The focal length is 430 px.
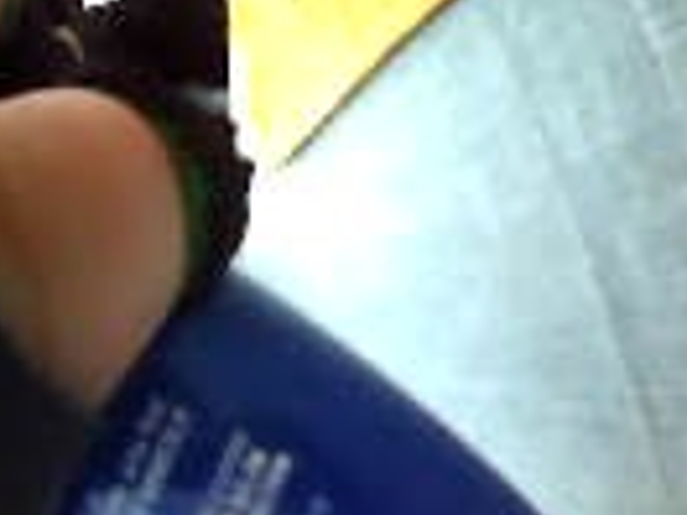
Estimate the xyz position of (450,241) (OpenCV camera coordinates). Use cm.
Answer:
(3.3, -0.5, 13.1)

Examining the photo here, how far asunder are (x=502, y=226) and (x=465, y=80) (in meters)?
0.043

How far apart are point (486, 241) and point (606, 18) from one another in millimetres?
70

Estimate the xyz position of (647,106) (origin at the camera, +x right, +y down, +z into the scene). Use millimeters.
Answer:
(60, -33, 69)

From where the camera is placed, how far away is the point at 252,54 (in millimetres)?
205

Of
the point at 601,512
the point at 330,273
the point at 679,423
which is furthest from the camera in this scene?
the point at 330,273

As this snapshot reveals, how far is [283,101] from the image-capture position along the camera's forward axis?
19.0 centimetres

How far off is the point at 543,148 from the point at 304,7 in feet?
0.388

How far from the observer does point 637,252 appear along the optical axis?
80 millimetres

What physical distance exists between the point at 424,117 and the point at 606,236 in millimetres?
67

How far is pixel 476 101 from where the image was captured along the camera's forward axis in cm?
10.8

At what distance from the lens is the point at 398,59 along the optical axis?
129 millimetres

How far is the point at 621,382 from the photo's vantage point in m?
0.091

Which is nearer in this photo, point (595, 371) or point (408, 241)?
point (595, 371)

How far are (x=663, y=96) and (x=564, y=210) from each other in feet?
0.124

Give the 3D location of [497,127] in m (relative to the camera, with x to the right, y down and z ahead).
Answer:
(0.039, -0.035, 0.105)

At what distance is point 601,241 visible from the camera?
8.7 cm

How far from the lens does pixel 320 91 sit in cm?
16.4

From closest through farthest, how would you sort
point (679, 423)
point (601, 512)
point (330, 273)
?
point (679, 423) → point (601, 512) → point (330, 273)

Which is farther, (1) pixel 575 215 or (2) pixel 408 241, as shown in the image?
(2) pixel 408 241

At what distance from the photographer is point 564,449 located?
0.113 meters

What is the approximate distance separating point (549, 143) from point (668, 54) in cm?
3.7

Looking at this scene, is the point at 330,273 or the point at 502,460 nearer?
the point at 502,460
